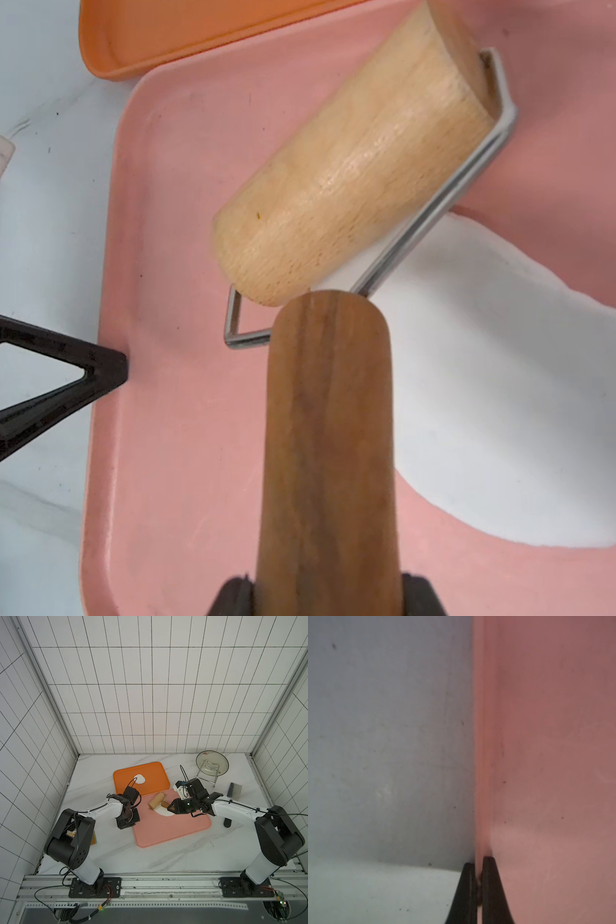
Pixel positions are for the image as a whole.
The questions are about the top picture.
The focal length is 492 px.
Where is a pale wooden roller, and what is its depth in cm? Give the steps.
Location: (357, 151)
Opposite edges: (240, 292), (476, 48)
Span in the image = sqrt((476 - 240)^2 + (292 - 48)^2) = 339 px
Real span: about 9.8 cm
Distance from the camera = focal length * real span / span in the image = 492 * 9.8 / 339 = 14.2 cm
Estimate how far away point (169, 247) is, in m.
0.24
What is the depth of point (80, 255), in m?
0.29
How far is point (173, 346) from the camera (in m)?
0.24
